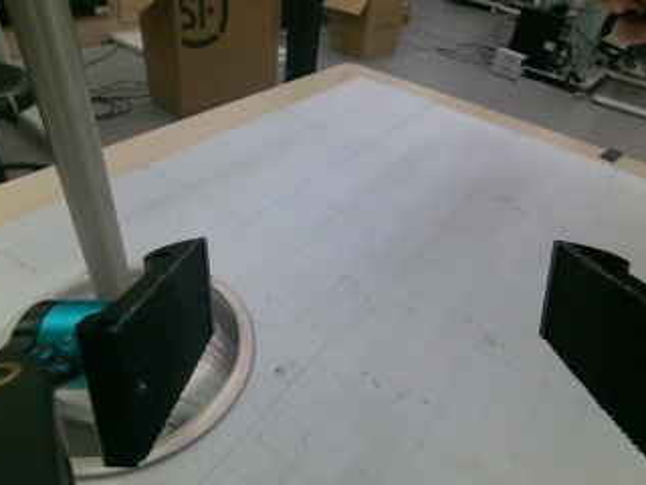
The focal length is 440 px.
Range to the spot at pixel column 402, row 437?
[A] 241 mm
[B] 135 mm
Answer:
A
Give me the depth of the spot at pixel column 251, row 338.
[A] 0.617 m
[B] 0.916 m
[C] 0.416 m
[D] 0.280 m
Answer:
D
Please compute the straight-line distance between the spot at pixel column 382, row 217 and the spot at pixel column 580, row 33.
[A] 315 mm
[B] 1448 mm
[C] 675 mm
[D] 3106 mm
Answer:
D
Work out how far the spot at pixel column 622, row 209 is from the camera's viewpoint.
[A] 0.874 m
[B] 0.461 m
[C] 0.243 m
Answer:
B
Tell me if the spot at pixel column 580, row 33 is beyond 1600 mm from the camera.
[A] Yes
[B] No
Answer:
A
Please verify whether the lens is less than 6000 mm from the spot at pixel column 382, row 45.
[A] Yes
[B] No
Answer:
A
